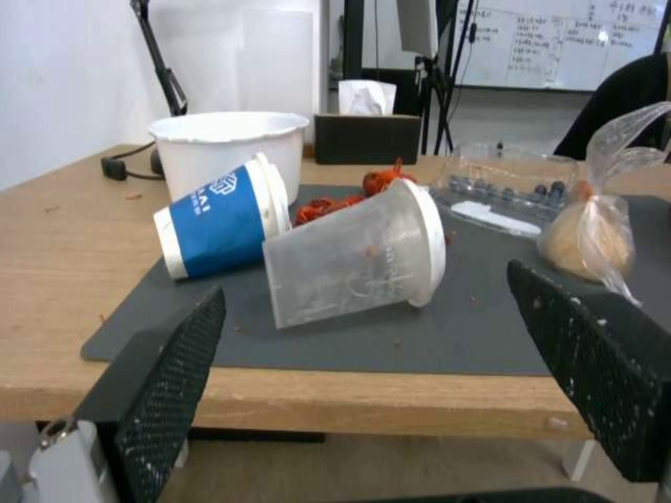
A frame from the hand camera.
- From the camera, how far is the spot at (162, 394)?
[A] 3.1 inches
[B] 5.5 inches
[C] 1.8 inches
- A
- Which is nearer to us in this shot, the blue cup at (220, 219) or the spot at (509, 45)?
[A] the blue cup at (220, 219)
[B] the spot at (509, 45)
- A
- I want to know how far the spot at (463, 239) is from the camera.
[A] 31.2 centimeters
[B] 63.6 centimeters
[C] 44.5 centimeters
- C
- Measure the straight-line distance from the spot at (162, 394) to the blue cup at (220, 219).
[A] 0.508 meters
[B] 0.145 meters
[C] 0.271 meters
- C
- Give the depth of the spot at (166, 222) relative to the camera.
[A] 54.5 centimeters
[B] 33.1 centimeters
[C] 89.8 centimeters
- B
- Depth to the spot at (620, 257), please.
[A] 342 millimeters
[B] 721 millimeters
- A
